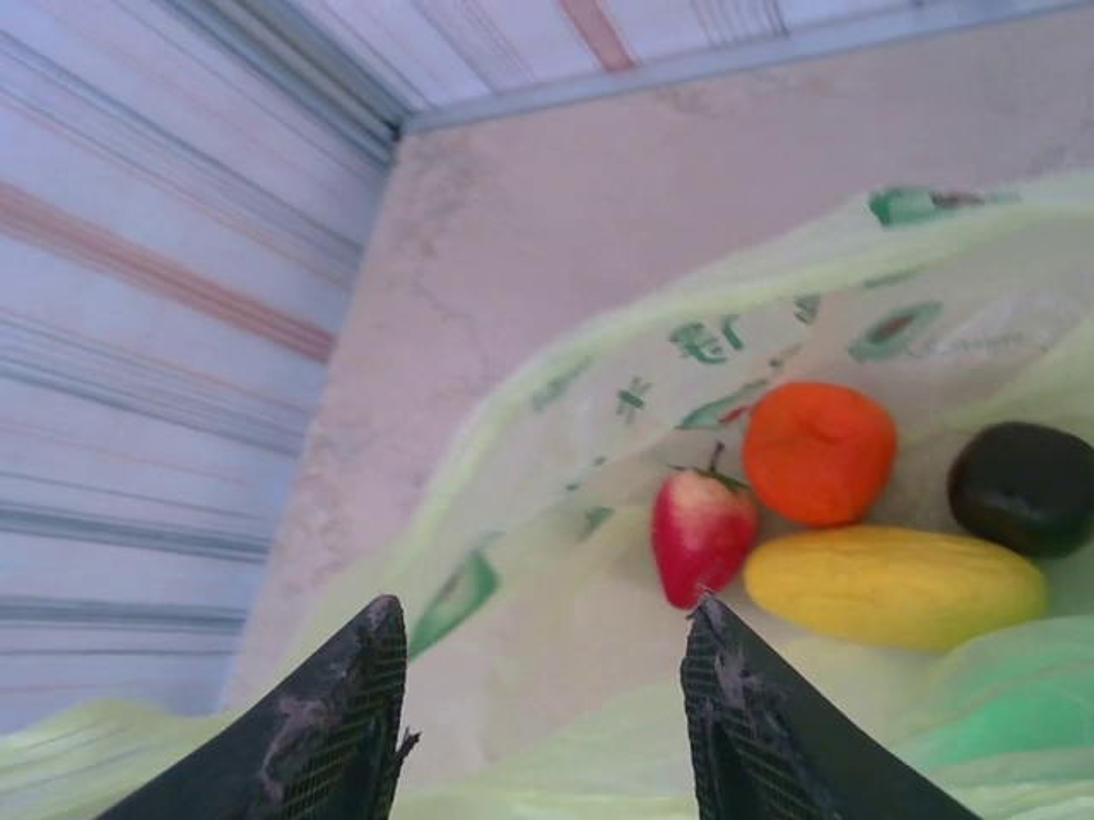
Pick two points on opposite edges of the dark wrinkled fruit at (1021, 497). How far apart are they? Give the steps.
Physical size ≈ 5.5 cm
Endpoints: (1021, 422), (1021, 552)
Size in the image = 552 − 422 = 130 px
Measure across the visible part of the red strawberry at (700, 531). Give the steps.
Physical size ≈ 6.3 cm
Endpoints: (667, 479), (730, 579)
Size in the image = √((730 − 667)² + (579 − 479)²) = 118 px
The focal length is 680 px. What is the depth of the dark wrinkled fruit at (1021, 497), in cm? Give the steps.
Depth = focal length × physical size ÷ size in the image = 680 × 5.5 ÷ 130 = 28.8 cm
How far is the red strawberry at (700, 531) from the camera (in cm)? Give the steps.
Depth = focal length × physical size ÷ size in the image = 680 × 6.3 ÷ 118 = 36.3 cm
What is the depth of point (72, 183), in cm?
53.3
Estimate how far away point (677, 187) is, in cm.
48.5
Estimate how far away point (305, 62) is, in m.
0.653
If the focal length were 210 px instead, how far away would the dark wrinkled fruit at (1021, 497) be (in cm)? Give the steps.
Depth = focal length × physical size ÷ size in the image = 210 × 5.5 ÷ 130 = 8.9 cm
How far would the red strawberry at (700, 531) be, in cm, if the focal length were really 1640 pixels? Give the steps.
Depth = focal length × physical size ÷ size in the image = 1640 × 6.3 ÷ 118 = 87.6 cm
